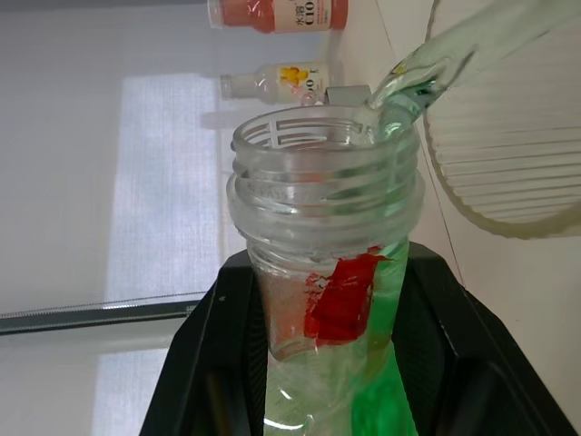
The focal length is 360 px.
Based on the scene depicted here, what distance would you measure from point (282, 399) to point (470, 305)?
0.174ft

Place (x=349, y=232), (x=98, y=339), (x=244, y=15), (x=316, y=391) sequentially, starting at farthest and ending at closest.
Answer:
(x=98, y=339)
(x=244, y=15)
(x=316, y=391)
(x=349, y=232)

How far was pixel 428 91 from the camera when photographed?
6.8cm

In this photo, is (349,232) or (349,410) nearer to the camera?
(349,232)

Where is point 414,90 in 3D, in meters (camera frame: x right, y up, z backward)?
(0.024, 0.024, -0.067)

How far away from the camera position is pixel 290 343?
0.07m

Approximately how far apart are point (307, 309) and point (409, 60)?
2.03 inches

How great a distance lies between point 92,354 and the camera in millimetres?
733

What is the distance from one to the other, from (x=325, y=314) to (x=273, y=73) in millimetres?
544

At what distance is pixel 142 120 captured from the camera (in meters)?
0.88

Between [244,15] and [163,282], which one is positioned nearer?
[244,15]

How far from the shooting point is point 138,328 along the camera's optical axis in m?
0.75

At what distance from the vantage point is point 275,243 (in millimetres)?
65

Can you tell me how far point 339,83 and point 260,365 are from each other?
530mm

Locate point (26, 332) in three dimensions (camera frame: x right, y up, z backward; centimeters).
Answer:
(-54.9, -23.8, -74.3)

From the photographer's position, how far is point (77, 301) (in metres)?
0.77

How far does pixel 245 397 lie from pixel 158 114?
36.69 inches

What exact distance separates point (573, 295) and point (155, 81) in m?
0.96

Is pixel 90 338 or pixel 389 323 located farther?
pixel 90 338

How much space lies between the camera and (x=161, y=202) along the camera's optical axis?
2.755 ft

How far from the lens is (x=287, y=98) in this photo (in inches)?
22.02

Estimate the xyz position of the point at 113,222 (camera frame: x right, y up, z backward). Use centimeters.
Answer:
(-40.1, -0.9, -81.6)

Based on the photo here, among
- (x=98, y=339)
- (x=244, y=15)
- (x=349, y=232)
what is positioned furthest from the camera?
(x=98, y=339)
